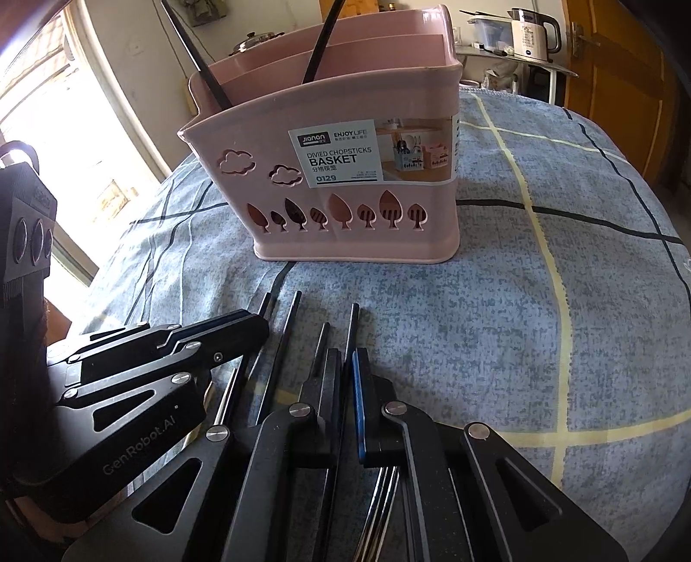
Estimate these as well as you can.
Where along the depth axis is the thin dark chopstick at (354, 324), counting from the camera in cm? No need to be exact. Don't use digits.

Fourteen centimetres.

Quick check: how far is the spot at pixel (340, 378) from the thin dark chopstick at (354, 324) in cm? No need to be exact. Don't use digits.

Four centimetres.

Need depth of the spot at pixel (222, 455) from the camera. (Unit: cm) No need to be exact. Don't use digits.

Six centimetres.

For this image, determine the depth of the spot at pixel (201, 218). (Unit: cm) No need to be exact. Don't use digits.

Twenty-four centimetres.

